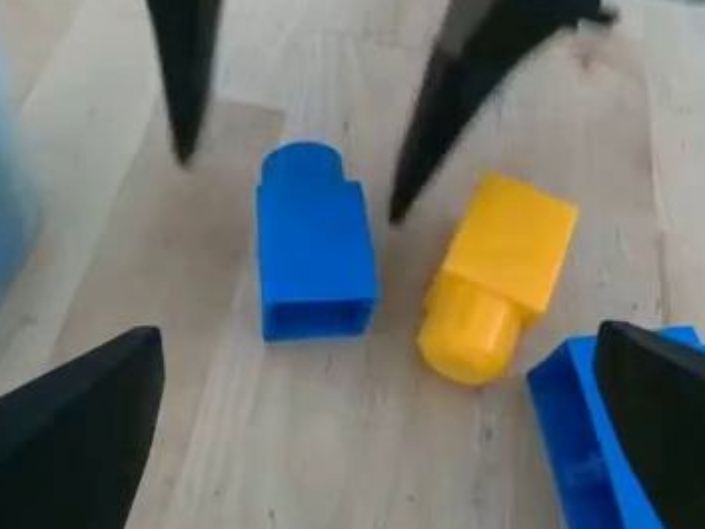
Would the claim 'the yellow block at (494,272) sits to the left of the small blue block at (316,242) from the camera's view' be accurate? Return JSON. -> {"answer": "no"}
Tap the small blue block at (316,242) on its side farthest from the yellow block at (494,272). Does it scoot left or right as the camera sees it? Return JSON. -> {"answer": "right"}
